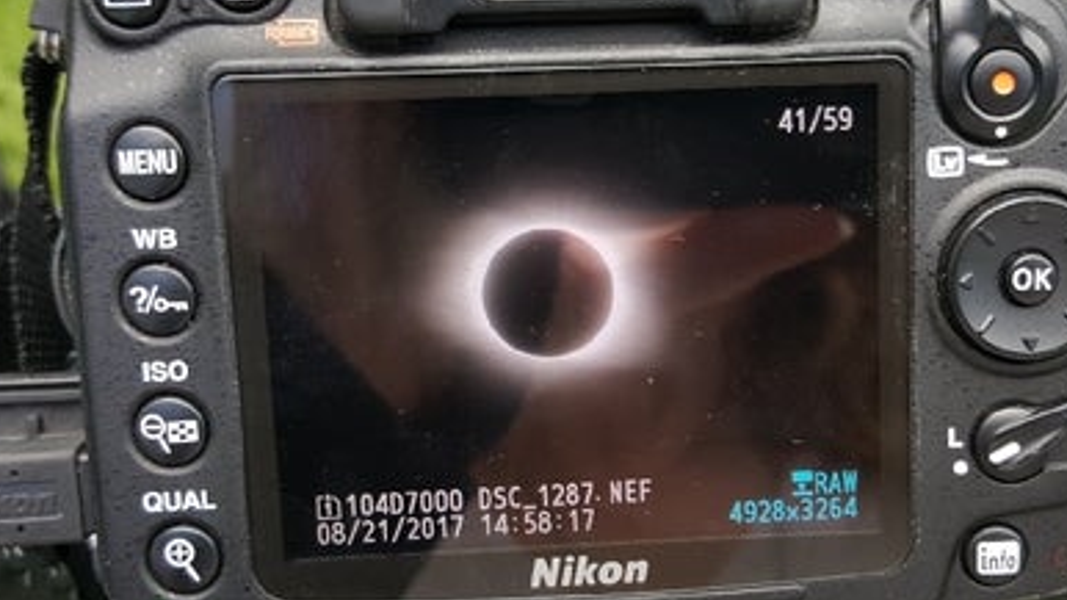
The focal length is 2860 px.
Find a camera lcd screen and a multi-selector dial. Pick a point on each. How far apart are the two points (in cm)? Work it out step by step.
Camera lcd screen: pixel (568, 324), depth: about 30.0 cm
Multi-selector dial: pixel (1029, 277), depth: about 30.0 cm
Difference in the image plane: about 4.9 cm
Depth difference = 30.0 - 30.0 = 0.0 cm
Straight-line distance = sqrt(difference in the image plane^2 + depth difference^2) = sqrt(4.9^2 + 0.0^2) = 4.9 cm
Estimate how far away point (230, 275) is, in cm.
29.8
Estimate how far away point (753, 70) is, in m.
0.296
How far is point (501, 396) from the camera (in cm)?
30.2
